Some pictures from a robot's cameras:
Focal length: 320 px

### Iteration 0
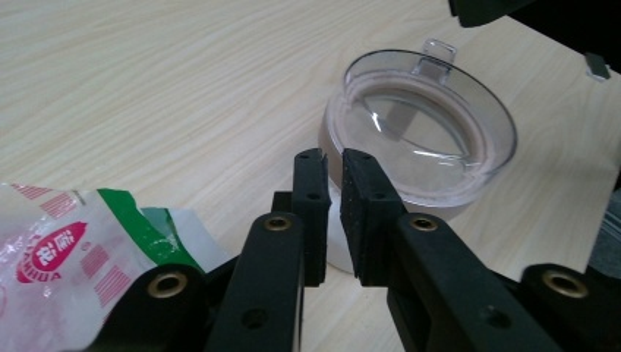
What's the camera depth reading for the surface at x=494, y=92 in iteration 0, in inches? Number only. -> 12.8
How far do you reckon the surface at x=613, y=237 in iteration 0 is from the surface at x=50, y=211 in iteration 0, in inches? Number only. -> 56.5

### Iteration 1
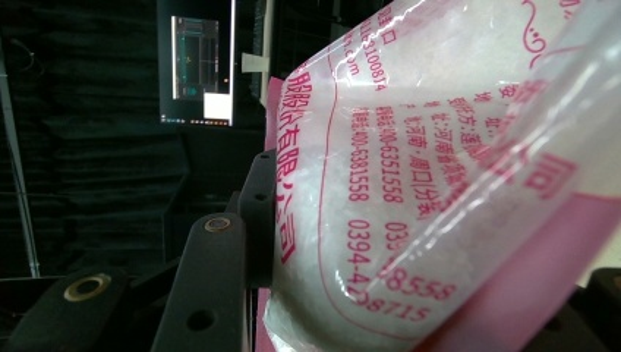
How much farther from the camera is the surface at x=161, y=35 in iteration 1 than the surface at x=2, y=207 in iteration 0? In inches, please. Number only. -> 69.1
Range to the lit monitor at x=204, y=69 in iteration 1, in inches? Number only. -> 76.7
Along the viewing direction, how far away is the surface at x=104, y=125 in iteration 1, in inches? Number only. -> 90.9
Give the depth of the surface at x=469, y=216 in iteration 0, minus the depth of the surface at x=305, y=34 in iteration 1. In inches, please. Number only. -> -78.3
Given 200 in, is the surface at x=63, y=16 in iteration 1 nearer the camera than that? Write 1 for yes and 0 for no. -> 1
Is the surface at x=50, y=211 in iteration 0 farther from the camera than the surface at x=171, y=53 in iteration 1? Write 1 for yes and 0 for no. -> 0
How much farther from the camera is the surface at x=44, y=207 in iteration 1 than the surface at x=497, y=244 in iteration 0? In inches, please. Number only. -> 85.4
